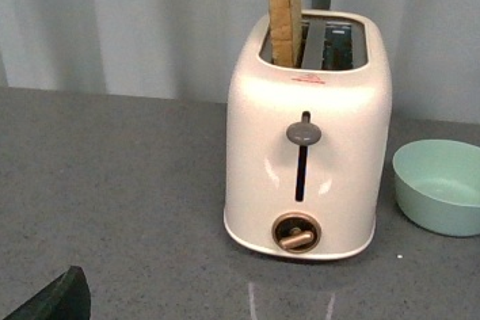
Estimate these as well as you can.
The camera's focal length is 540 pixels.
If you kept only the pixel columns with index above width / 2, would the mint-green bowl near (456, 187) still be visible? Yes.
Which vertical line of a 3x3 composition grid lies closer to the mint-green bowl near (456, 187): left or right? Right.
